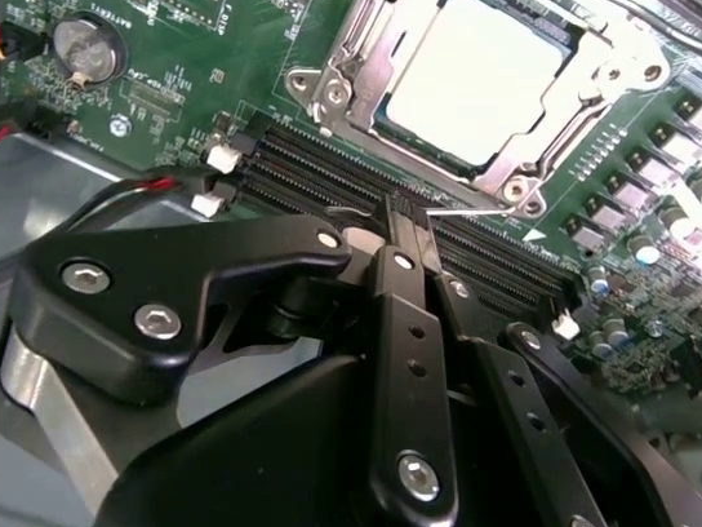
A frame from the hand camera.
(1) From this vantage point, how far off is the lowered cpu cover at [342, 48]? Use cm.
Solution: Estimated at 15.4 cm.
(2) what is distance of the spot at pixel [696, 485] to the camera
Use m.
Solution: Looks like 0.181 m.
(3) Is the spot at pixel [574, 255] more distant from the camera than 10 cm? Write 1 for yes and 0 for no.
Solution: 1
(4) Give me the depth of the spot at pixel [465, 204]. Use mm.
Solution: 189 mm, roughly.
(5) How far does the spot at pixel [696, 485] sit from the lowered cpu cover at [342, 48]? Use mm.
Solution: About 194 mm, straight-line.
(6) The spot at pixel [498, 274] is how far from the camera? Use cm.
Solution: The spot at pixel [498, 274] sits about 20.4 cm away.
